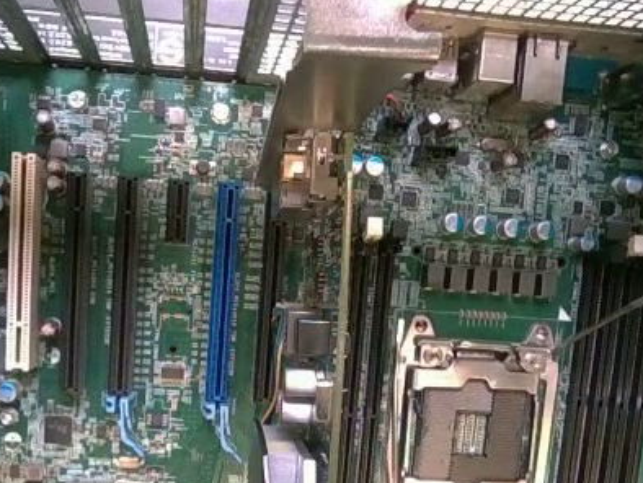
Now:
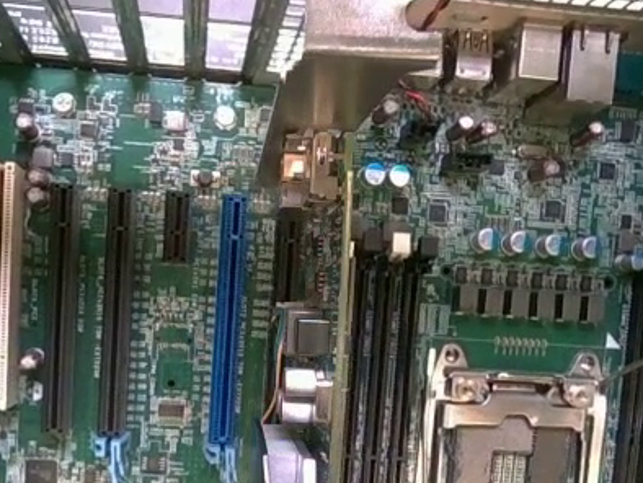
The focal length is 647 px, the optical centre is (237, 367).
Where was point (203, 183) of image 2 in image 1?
[201, 172]
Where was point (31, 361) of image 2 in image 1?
[50, 329]
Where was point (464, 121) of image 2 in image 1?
[432, 117]
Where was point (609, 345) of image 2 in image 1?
[561, 317]
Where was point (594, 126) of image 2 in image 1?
[549, 122]
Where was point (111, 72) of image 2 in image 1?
[120, 72]
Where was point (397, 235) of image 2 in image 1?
[371, 219]
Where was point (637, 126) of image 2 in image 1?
[589, 121]
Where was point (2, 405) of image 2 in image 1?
[25, 367]
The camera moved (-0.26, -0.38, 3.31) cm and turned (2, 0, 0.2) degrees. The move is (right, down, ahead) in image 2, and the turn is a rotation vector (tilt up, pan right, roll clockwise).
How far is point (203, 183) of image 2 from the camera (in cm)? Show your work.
Same point in image 1: (201, 172)
Lens distortion: small
Without the rotation = (201, 172) rotated by (-2, 0, -0.2) degrees = (201, 197)
Parallax in y = 197 - 183 = 14 px
Pixels from centre = 197 - 367 = -170 px
Depth = (focal length * move down - pixels from centre * move ahead) / parallax = (647 * (-0.38) - (-170) * 3.31) / 14 = (-245.86 - (-562.7)) / 14 = 316.84 / 14 = 22.6 cm
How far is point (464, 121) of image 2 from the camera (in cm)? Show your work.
Same point in image 1: (432, 117)
Lens distortion: small
Without the rotation = (432, 117) rotated by (-2, 0, -0.2) degrees = (429, 142)
Parallax in x = 429 - 464 = -35 px
Pixels from centre = 429 - 237 = 192 px
Depth = (focal length * move right - pixels from centre * move ahead) / parallax = (647 * (-0.26) - 192 * 3.31) / (-35) = (-168.22 - 635.52) / (-35) = -803.74 / (-35) = 23.0 cm
